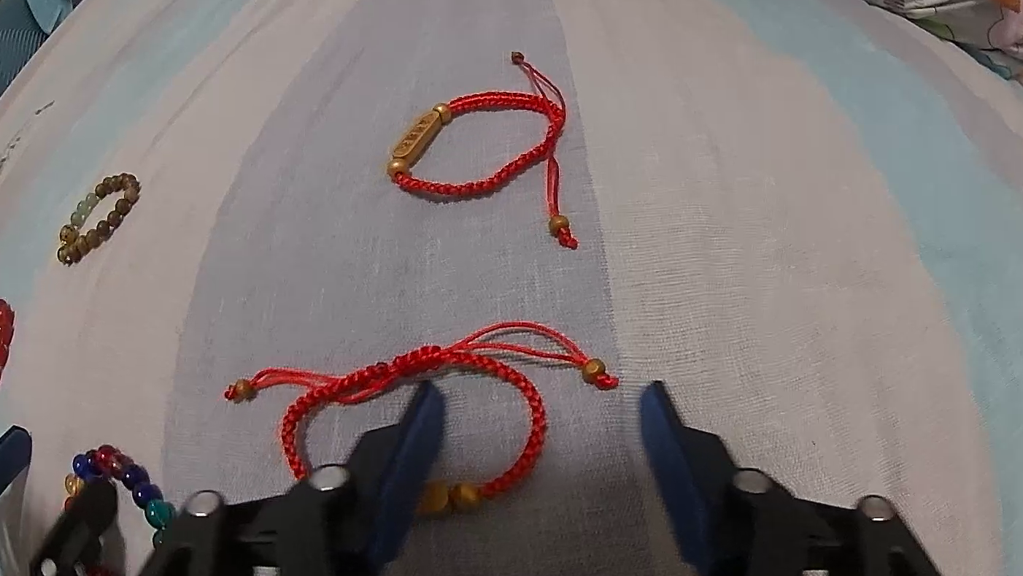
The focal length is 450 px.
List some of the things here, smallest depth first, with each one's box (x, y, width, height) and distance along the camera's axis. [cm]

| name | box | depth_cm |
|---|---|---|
| yellow object | [417, 481, 34, 35] | 9.8 |
| yellow object | [449, 483, 33, 28] | 9.8 |
| red braided bracelet | [224, 321, 395, 193] | 11.3 |

